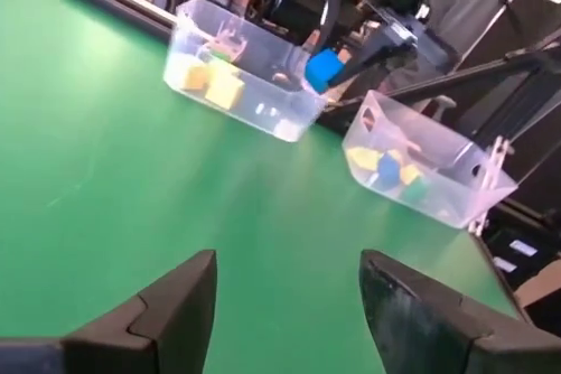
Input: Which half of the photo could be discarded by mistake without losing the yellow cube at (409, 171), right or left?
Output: Left
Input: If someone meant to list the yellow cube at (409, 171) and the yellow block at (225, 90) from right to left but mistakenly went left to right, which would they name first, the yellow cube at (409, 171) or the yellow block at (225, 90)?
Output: The yellow block
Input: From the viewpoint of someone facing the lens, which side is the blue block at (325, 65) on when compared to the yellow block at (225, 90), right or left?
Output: Left
